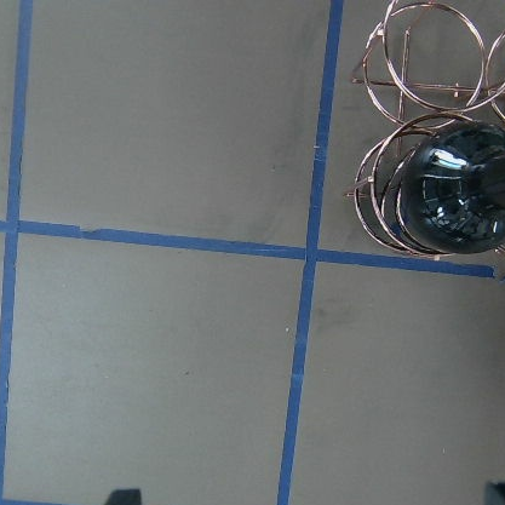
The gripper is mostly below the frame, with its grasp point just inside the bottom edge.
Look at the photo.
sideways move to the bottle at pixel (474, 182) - 9cm right
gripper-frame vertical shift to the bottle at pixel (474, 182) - 10cm up
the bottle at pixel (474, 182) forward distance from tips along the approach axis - 12cm
